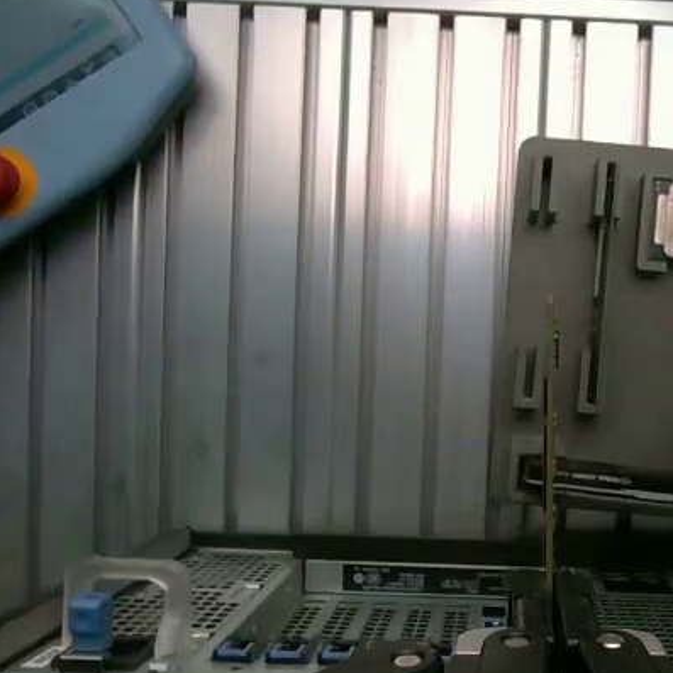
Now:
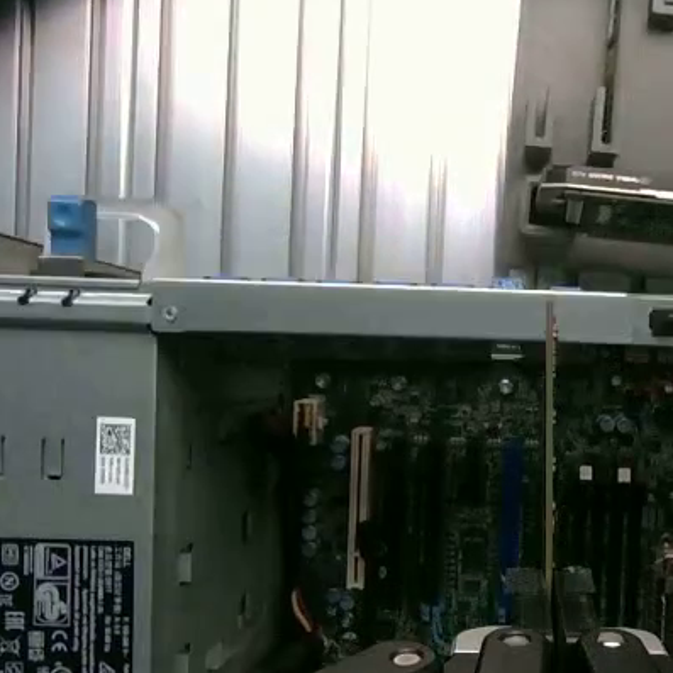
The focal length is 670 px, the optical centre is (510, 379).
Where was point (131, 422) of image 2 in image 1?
out of view
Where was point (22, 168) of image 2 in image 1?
[34, 411]
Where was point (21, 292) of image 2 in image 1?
out of view
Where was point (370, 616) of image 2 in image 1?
out of view
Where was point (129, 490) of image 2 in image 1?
out of view
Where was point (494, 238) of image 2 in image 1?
[484, 478]
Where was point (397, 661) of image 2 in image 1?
on the gripper
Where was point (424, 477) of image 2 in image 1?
out of view
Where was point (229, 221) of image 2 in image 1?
[232, 461]
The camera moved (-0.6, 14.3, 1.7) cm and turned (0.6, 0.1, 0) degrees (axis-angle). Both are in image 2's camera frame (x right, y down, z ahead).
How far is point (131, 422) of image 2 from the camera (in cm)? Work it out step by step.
Same point in image 1: out of view, so can't triangulate
Depth: about 21.8 cm
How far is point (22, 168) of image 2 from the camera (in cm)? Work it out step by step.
Same point in image 1: (34, 411)
Lens distortion: too large to triangulate
Depth: about 37.2 cm
